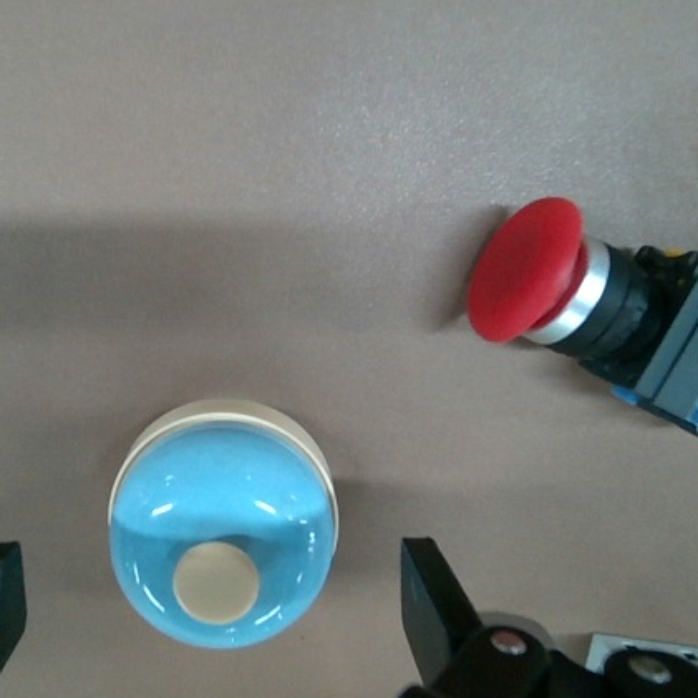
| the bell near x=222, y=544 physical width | 5.7 cm |
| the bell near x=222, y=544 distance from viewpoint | 14.7 cm |
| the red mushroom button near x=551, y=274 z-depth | 14.5 cm |
